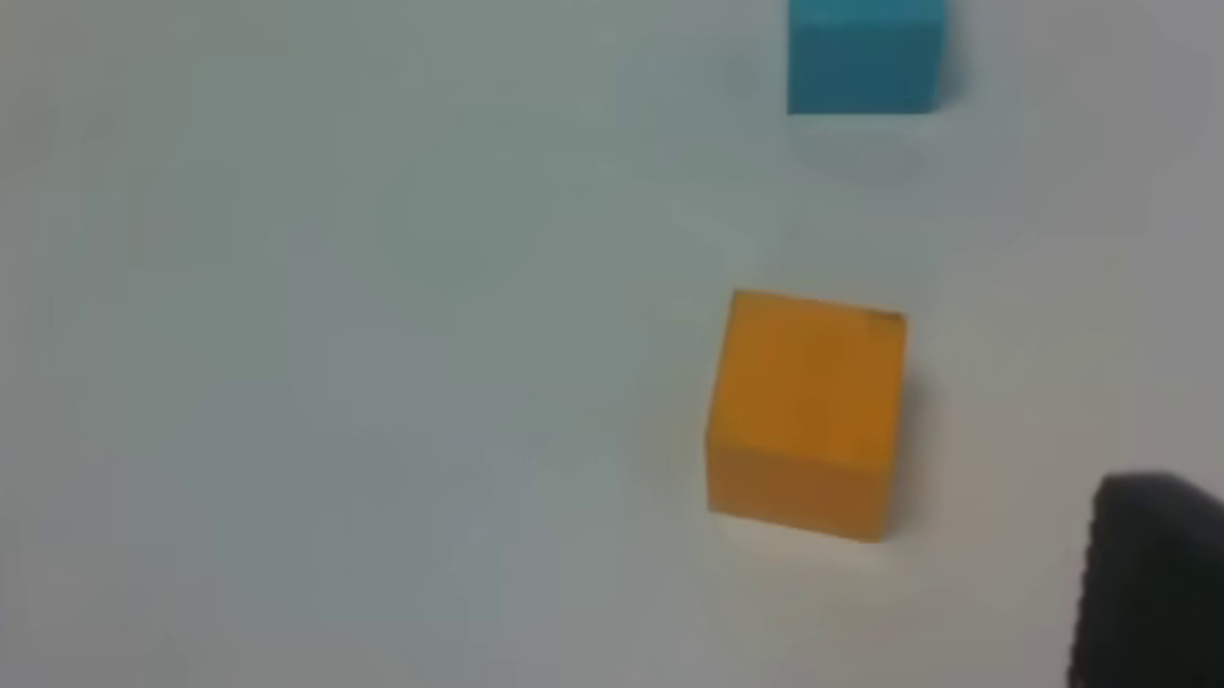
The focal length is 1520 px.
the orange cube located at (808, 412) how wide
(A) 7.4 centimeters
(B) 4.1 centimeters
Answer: B
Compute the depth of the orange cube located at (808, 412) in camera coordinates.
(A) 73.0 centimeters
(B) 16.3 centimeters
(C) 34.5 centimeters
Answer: C
